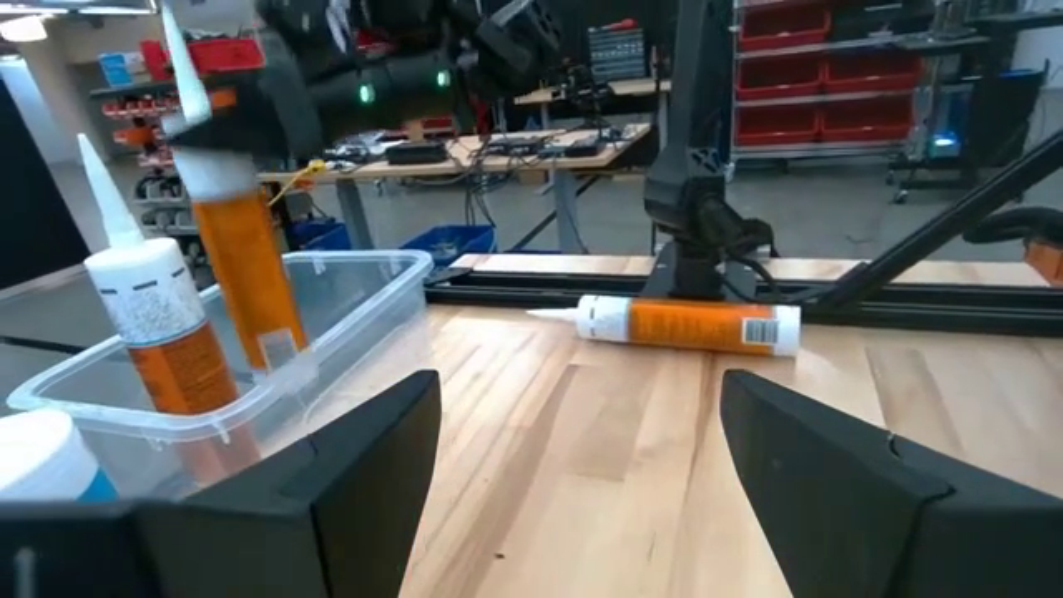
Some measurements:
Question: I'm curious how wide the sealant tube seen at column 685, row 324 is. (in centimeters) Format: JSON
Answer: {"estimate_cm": 4.6}

